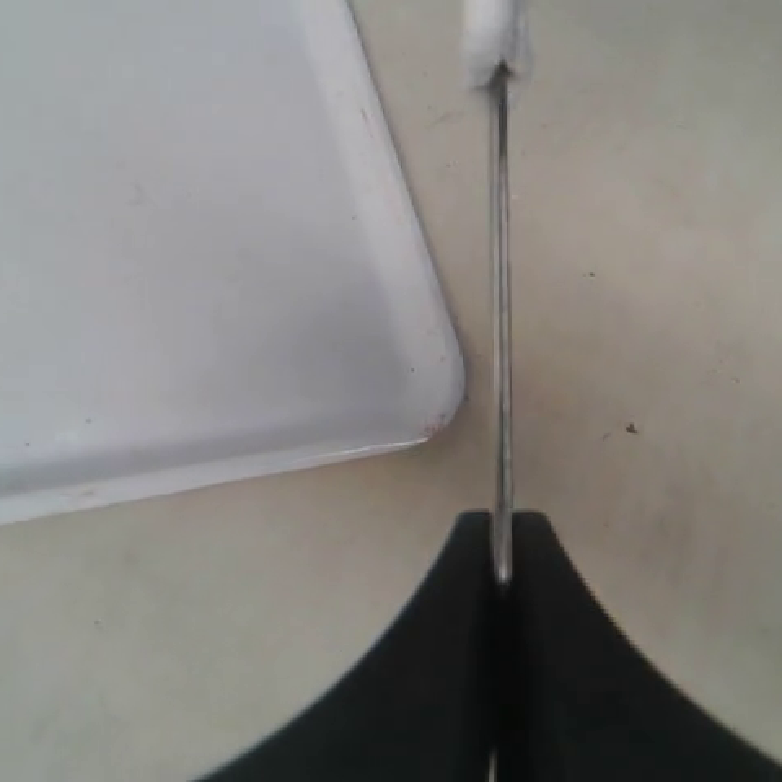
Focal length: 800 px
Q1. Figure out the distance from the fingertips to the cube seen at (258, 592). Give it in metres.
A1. I can't answer that: there isn't a cube in the photo.

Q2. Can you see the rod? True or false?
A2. True.

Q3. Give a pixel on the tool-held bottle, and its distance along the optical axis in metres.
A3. I don't see any tool-held bottle in this image.

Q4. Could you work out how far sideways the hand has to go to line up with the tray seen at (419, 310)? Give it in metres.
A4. 0.030 metres to the left.

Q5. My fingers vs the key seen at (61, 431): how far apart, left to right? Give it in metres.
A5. The camera can't see the key from here.

